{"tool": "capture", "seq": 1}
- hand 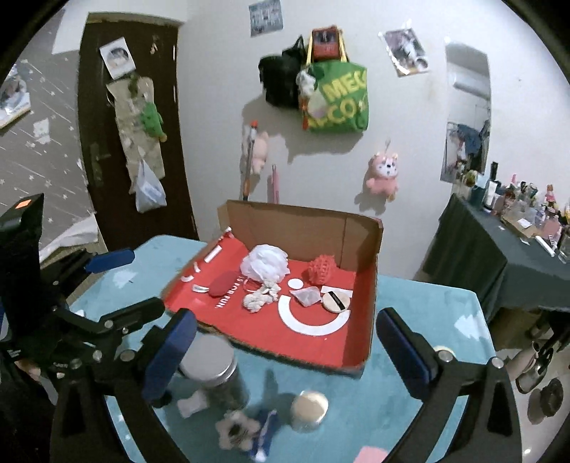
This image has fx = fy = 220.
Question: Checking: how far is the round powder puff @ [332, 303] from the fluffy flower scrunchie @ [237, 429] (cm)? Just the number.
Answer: 27.3

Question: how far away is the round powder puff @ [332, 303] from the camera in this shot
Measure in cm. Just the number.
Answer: 39.2

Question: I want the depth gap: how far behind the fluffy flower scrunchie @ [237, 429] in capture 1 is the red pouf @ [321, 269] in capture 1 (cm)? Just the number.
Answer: 21.6

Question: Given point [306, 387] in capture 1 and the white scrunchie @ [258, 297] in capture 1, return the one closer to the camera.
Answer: point [306, 387] in capture 1

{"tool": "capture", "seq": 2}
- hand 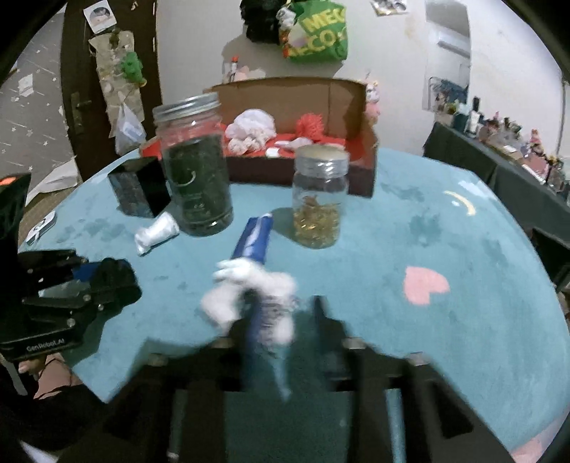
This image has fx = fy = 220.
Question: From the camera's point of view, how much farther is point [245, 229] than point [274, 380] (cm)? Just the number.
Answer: 8.5

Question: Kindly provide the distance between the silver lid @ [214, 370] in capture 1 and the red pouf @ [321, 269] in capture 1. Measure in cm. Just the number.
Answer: 28.4

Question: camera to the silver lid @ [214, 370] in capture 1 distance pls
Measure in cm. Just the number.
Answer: 17.4

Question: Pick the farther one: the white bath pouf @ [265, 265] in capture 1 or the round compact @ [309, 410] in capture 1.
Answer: white bath pouf

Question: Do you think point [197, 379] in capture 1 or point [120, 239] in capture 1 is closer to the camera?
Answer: point [197, 379] in capture 1

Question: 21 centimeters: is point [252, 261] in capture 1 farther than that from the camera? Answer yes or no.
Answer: yes

